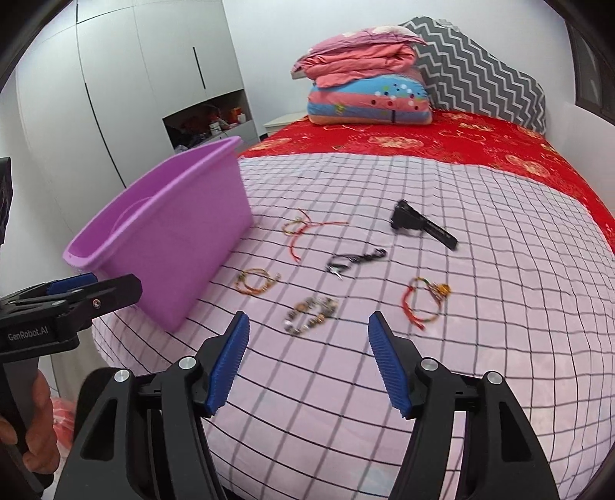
In this picture, how far from the camera is the point at (x=421, y=227)? Give it in centimetres.
39.1 cm.

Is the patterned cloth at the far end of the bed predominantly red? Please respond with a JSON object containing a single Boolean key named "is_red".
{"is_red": true}

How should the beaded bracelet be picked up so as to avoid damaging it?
Grip it gently, without pulling.

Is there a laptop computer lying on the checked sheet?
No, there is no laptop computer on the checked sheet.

What is the depth value of the point at (x=500, y=346)? Give it in centimetres.
Its depth is about 21.3 cm.

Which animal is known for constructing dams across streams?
The beaver

